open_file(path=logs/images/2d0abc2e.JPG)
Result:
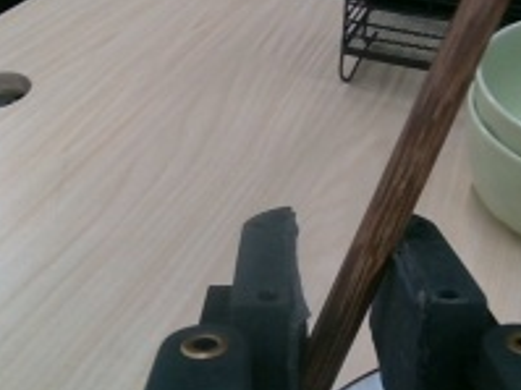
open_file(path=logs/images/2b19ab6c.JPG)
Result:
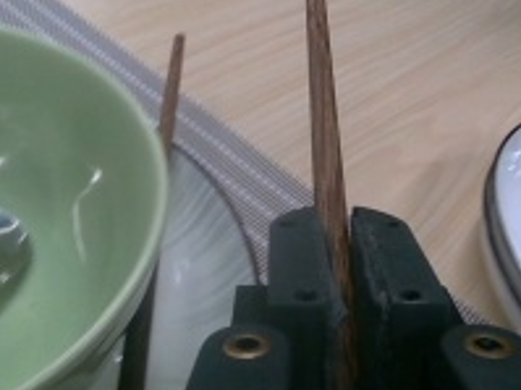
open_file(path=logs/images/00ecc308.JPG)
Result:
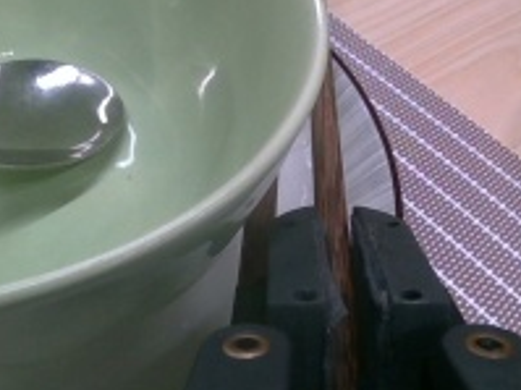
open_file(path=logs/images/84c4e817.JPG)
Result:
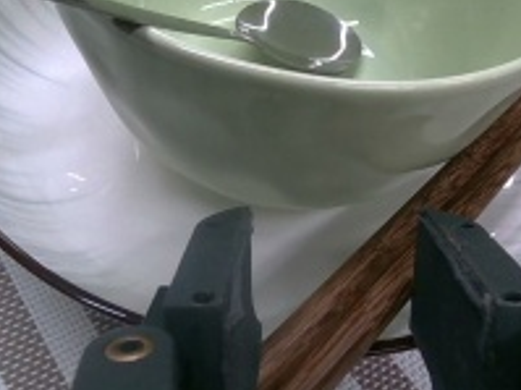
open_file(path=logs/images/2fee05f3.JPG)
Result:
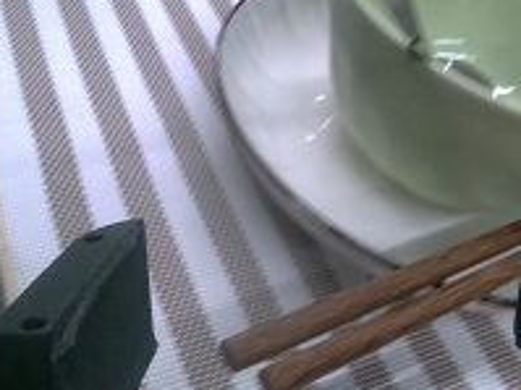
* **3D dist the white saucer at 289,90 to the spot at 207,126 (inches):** 1.4
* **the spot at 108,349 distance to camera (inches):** 3.0
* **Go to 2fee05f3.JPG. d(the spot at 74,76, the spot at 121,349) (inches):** 6.7
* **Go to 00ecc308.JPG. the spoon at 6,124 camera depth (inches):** 5.4
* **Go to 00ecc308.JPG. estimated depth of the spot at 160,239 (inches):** 2.7
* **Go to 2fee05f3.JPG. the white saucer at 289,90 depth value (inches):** 9.1
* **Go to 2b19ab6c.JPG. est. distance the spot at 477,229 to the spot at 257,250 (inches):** 4.0
